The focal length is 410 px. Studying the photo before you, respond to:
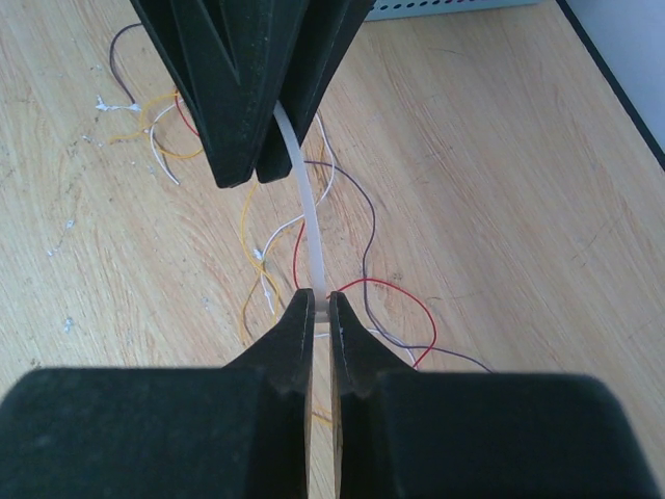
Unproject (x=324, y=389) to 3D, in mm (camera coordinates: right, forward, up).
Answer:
(-2, 101, -34)

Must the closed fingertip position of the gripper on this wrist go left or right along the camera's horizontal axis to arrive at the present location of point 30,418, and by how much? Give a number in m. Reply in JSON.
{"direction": "left", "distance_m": 0.018}

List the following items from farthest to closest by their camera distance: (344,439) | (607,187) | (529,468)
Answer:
(607,187) > (344,439) > (529,468)

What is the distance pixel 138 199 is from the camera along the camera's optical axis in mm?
367

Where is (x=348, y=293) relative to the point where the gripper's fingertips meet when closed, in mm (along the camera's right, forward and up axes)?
(19, 236, -21)

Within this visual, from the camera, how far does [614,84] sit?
0.50 m

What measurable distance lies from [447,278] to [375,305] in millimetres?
79

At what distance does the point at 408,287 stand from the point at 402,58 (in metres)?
0.25

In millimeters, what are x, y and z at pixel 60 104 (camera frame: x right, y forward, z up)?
(-250, 369, 135)

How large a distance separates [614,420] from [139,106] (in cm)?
43.1

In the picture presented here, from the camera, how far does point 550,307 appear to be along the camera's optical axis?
16.46 inches

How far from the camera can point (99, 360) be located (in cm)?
33.9

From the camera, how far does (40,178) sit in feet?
1.16

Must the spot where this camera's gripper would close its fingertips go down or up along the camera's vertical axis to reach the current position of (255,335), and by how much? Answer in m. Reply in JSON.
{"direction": "down", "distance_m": 0.056}

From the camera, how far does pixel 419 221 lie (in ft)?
1.34

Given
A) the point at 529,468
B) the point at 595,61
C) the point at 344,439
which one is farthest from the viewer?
the point at 595,61

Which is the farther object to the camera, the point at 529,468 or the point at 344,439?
the point at 344,439

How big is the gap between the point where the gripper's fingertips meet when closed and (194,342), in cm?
24.4

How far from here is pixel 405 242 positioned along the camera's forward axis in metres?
0.40

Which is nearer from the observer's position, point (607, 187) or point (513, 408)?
point (513, 408)

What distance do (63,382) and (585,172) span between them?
1.728 ft

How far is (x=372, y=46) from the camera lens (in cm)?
43.4

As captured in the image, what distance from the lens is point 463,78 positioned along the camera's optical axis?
446mm

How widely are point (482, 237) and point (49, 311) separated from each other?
0.41m

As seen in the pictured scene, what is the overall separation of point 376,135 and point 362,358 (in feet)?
1.19

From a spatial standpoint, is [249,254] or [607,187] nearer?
[249,254]

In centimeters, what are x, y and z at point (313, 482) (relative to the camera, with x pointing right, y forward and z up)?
(-1.9, 35.3, -20.1)
